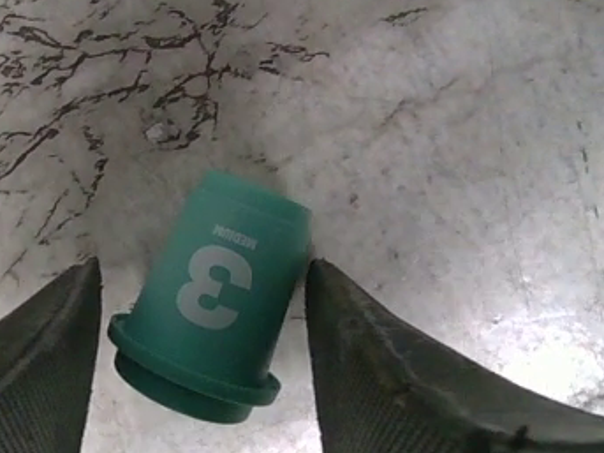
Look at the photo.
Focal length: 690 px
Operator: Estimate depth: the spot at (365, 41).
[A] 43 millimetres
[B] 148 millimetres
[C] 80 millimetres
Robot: B
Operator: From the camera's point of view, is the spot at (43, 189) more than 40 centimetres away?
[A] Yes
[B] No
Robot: B
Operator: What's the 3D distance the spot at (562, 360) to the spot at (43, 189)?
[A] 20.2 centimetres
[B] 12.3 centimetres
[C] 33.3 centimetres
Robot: B
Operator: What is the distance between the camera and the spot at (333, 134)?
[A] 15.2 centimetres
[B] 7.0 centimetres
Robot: A
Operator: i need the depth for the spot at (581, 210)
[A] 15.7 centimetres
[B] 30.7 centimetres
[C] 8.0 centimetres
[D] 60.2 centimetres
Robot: A
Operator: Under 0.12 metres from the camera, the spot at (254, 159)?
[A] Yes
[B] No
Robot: B
